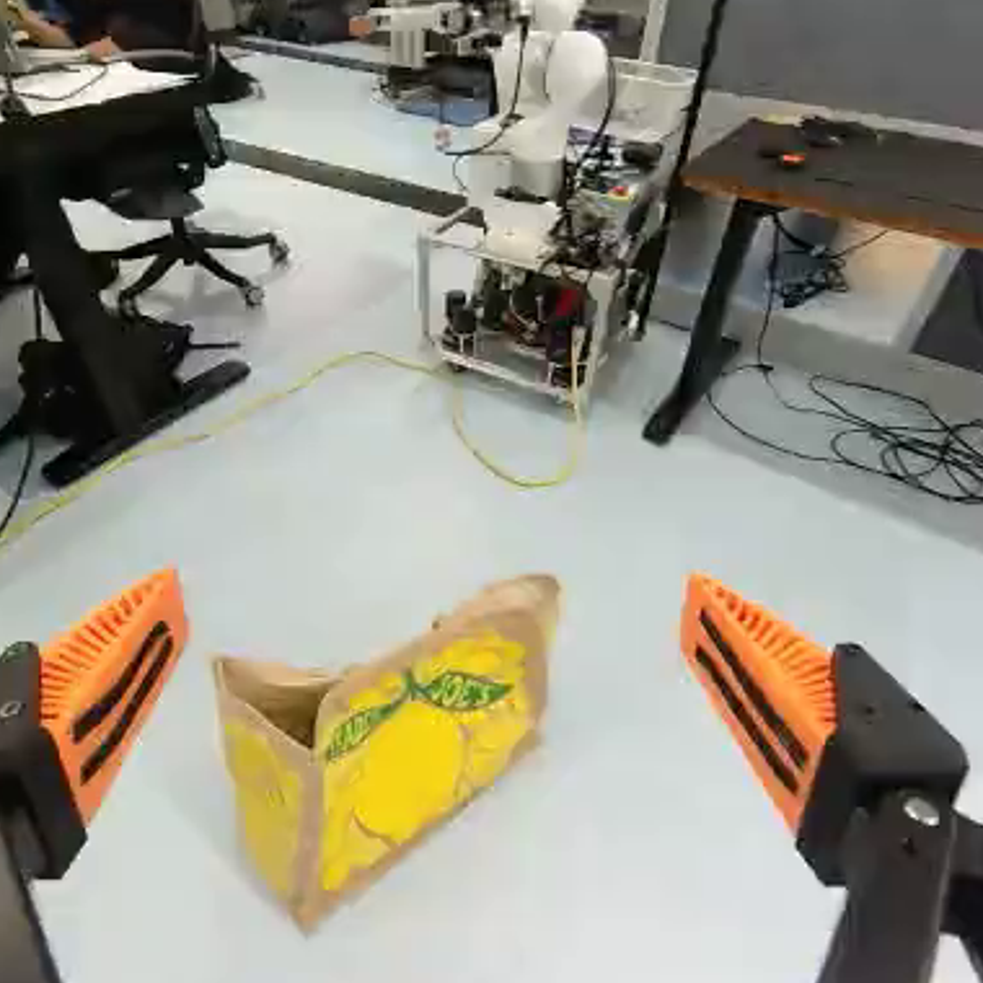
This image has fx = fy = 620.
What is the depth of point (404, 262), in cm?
230.0
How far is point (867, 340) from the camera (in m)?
1.64
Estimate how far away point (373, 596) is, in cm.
119.3
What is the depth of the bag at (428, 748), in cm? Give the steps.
Physical size ≈ 43.1 cm
Opposite edges: (237, 800), (539, 719)
Size in pixels = sqrt((539 - 237)^2 + (800 - 719)^2) = 313 px
Distance from the camera = focal length * physical size / size in pixels = 620 * 43.1 / 313 = 85.4 cm
